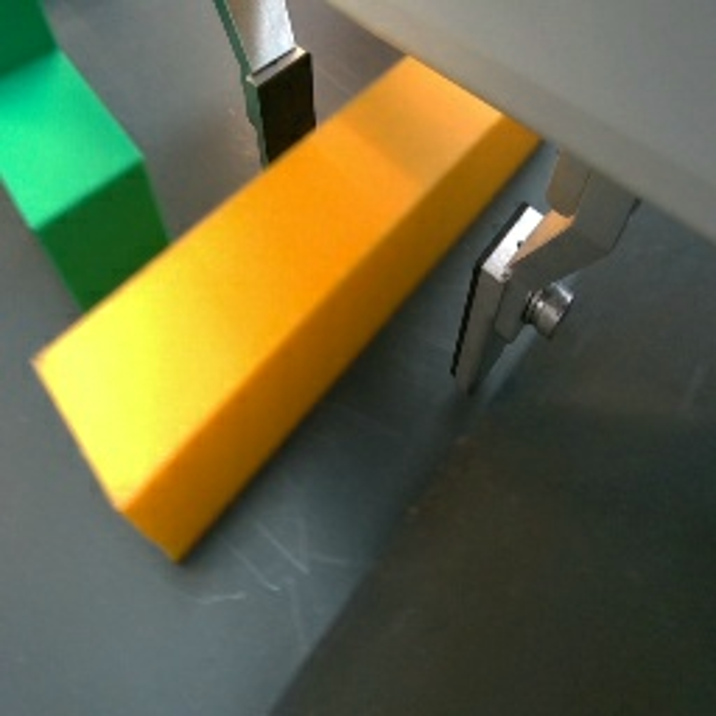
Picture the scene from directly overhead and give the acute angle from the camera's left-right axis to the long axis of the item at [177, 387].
46 deg
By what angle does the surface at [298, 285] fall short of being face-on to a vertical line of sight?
0 deg
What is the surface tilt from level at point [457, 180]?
89 deg
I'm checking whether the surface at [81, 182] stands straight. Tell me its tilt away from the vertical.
89 deg
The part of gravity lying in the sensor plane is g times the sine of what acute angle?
32 deg
